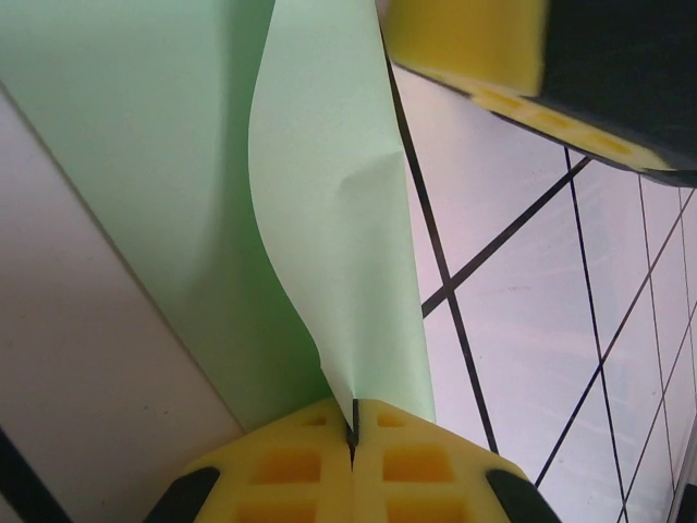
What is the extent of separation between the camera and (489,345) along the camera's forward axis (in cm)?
14.2

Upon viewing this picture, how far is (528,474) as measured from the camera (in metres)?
0.165

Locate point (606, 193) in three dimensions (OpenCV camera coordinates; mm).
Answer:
(132, -36, 217)

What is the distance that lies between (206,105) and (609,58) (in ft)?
0.220

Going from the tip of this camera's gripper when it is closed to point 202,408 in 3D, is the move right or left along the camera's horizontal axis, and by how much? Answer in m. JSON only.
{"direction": "left", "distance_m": 0.027}

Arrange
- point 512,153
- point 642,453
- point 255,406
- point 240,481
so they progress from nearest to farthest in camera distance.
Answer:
1. point 240,481
2. point 255,406
3. point 512,153
4. point 642,453

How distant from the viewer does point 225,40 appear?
0.077 m

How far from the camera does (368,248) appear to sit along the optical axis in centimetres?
9.9

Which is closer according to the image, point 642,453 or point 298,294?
point 298,294

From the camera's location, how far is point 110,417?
0.066 m

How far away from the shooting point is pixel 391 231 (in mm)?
104

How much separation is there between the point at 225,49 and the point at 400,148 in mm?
46

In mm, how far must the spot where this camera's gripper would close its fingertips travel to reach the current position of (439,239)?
56

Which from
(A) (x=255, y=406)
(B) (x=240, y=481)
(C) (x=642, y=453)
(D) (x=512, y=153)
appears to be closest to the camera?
(B) (x=240, y=481)

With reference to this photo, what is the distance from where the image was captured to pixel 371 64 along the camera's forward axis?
3.91 inches

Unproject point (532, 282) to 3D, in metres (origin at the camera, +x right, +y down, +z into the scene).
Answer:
(0.070, 0.007, 0.162)

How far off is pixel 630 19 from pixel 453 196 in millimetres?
65

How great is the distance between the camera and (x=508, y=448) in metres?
0.153

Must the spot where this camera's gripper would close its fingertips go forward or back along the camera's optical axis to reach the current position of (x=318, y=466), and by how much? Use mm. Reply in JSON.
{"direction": "back", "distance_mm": 24}

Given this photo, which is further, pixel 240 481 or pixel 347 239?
pixel 347 239

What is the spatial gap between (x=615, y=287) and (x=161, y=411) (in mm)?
238

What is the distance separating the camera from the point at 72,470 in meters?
0.063

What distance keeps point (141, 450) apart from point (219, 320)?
0.079 ft

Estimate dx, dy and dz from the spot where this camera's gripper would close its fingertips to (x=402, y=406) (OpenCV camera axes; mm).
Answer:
(13, 2, 16)

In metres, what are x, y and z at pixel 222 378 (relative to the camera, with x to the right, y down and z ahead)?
(-0.023, 0.021, 0.079)

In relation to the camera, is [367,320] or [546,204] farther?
[546,204]
